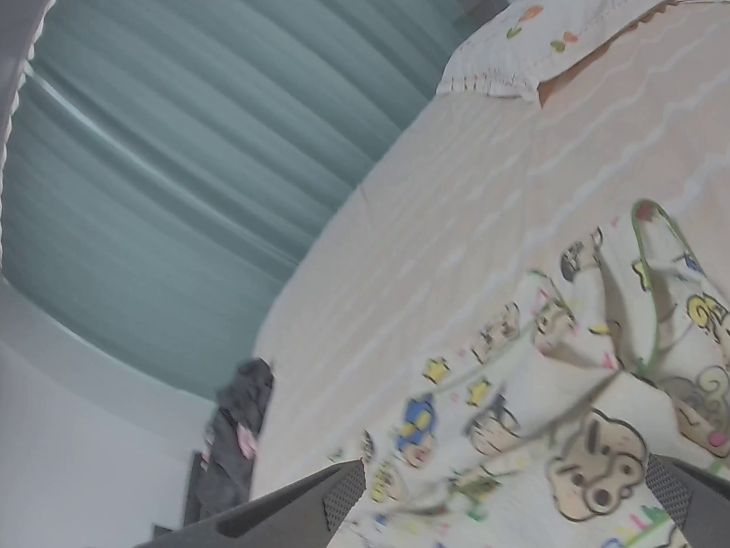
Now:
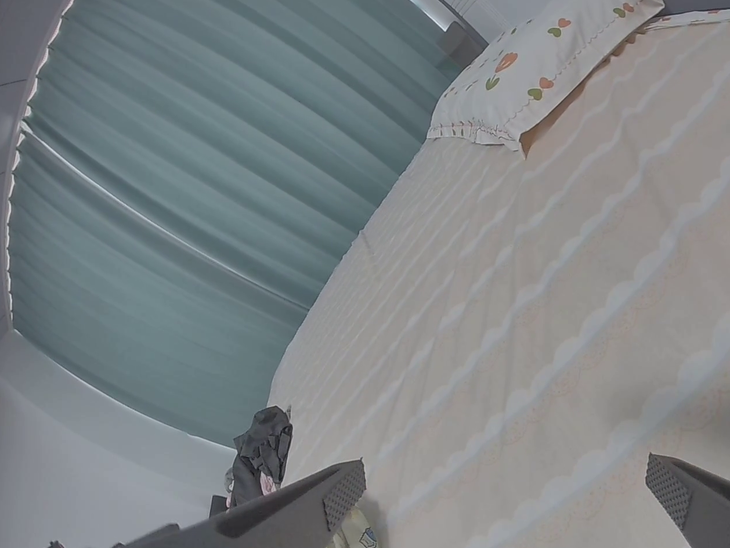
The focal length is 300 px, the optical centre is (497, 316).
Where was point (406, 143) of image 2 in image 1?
[414, 99]
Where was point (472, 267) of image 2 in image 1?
[477, 210]
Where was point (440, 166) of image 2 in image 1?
[449, 119]
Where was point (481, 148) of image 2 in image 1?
[494, 100]
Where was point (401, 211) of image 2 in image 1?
[404, 163]
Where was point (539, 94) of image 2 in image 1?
[562, 46]
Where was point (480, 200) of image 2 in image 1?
[490, 148]
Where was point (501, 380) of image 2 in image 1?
[503, 321]
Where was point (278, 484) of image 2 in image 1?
[256, 436]
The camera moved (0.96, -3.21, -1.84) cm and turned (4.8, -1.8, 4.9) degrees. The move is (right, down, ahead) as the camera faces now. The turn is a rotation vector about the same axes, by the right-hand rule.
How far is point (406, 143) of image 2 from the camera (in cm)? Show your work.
In image 1: (414, 99)
Lens distortion: too large to triangulate
Estimated depth ≈ 136.4 cm
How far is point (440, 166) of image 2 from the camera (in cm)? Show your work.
In image 1: (449, 119)
Lens distortion: too large to triangulate
Estimated depth ≈ 71.9 cm
